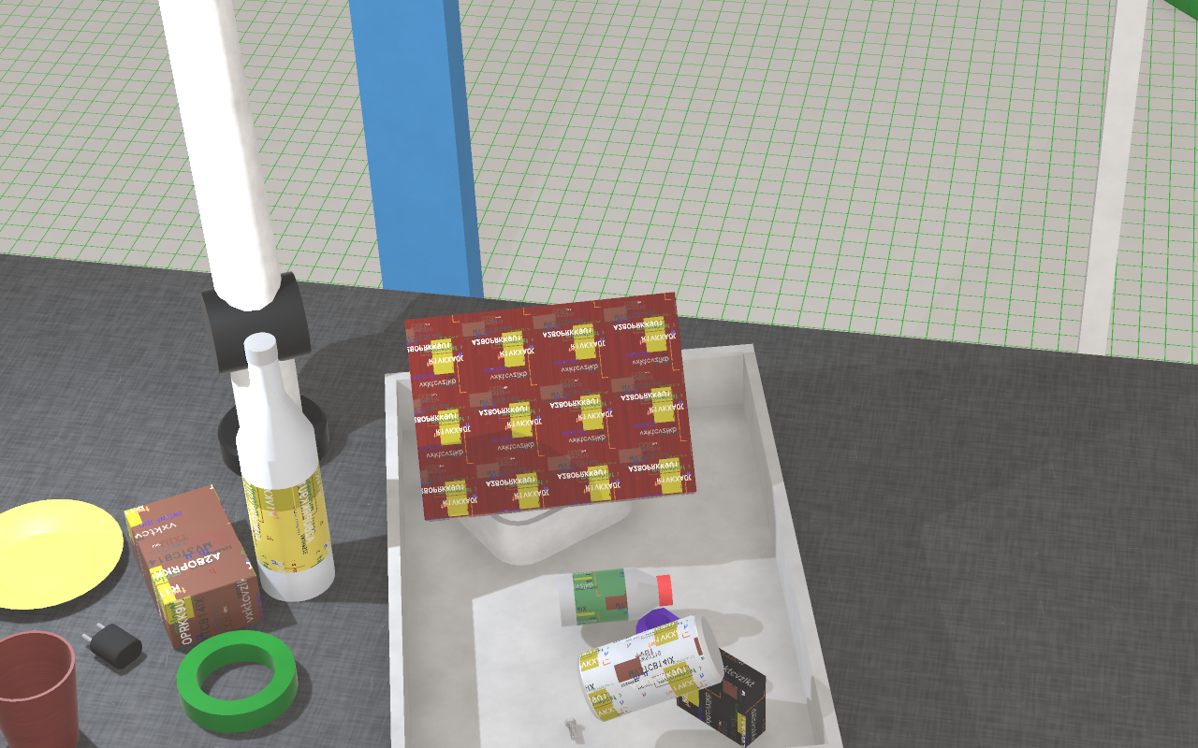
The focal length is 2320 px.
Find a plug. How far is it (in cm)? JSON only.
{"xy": [114, 645], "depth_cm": 226.8}
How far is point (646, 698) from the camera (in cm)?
210.4
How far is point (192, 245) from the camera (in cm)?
442.0
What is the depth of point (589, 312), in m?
2.32
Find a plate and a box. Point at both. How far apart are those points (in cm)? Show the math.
Plate: at (54, 552), depth ≈ 240.9 cm
Box: at (194, 566), depth ≈ 229.9 cm
Gap across the image ≈ 16.4 cm
Depth gap = 240.9 - 229.9 = 11.0 cm
Straight-line distance = √(gap across the image² + depth gap²) = √(16.4² + 11.0²) = 19.7 cm
